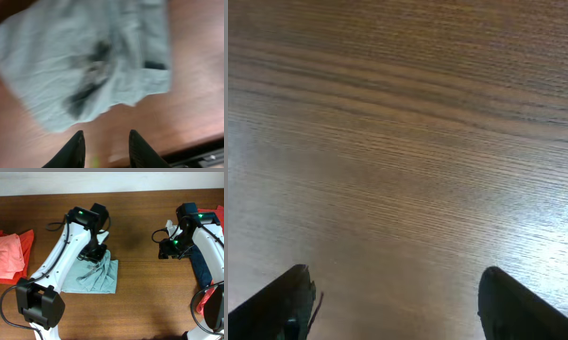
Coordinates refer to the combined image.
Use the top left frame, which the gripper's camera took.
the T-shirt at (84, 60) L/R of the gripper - left
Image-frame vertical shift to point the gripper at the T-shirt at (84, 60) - up
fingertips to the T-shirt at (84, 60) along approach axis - 120 millimetres
